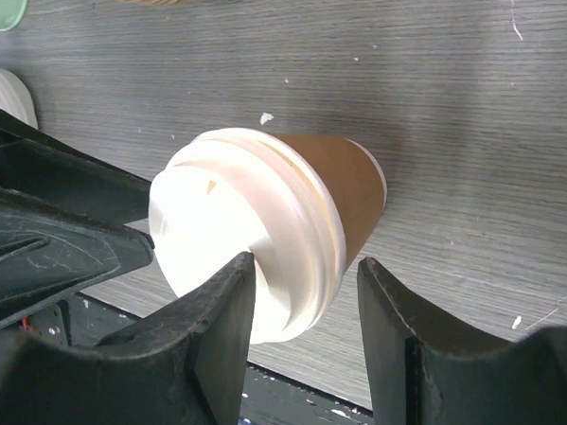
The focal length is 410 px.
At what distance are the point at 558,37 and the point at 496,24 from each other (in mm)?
26

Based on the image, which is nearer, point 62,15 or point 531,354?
point 531,354

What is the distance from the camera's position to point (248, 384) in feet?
1.101

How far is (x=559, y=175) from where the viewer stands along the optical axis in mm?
179

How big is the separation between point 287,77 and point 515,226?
14.9 cm

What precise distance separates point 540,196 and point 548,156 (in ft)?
0.063

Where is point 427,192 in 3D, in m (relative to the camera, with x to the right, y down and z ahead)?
(0.077, -0.011, 0.215)

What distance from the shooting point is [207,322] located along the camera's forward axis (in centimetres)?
8.5

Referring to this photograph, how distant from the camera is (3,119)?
177mm

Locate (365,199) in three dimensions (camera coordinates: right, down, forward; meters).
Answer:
(0.038, -0.006, 0.187)

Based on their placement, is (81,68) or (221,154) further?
(81,68)

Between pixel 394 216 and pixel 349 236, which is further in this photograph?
pixel 394 216

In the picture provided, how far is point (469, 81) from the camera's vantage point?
0.189 meters

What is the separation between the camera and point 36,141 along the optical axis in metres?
0.177

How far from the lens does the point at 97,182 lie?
18.6 centimetres

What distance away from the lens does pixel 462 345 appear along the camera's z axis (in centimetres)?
6.7

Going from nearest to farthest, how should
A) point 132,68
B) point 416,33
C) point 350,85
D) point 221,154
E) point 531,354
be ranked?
point 531,354
point 221,154
point 416,33
point 350,85
point 132,68

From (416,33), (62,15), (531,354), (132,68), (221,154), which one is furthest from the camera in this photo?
(62,15)

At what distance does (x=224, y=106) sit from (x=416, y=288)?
0.544 ft

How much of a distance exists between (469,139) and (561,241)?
0.066m

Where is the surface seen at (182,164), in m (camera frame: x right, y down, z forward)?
(-0.037, -0.018, 0.155)

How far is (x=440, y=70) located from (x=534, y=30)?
42 mm

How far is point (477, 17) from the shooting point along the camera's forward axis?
180mm
